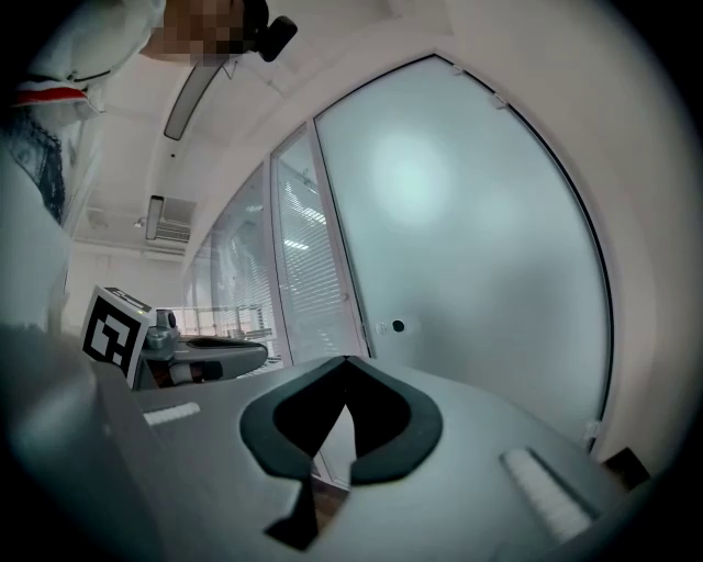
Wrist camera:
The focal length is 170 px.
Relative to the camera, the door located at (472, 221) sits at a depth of 41.2 cm.
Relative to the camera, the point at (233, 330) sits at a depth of 106.4 cm.
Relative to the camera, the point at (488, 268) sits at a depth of 38.8 cm.
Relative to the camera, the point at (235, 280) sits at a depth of 105.9 cm.
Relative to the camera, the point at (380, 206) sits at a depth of 56.9 cm.
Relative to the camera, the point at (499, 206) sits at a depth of 37.0 cm.
